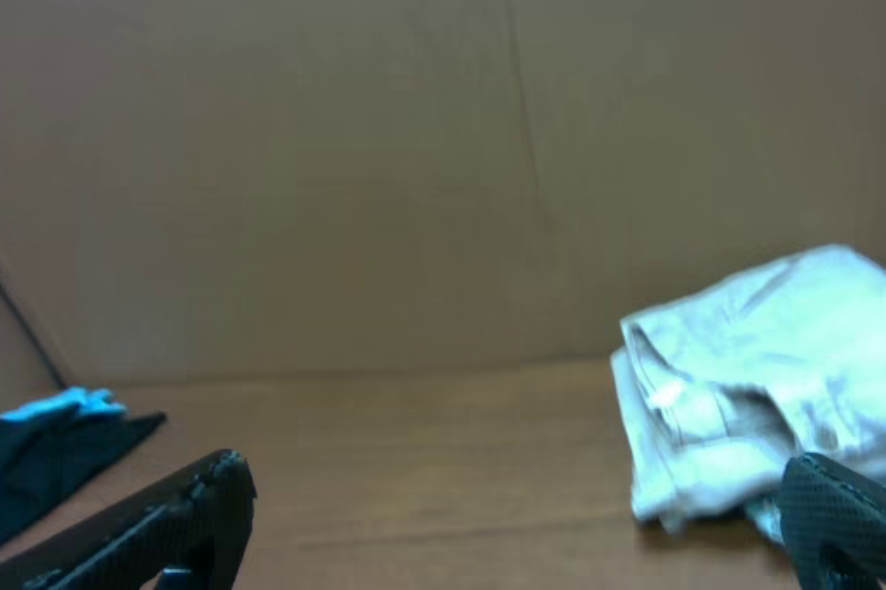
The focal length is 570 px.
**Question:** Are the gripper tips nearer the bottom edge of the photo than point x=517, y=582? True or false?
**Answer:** False.

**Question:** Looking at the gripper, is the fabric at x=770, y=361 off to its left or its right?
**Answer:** Looks like right.

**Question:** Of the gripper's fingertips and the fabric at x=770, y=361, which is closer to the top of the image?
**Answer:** The fabric at x=770, y=361 is nearer the top of the image than the gripper's fingertips.

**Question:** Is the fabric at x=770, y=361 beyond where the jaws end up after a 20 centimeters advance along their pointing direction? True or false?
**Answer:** true

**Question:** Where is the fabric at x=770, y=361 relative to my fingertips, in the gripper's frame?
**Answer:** You'd move 19.5 centimeters right, 17.0 centimeters down and 29.7 centimeters forward.

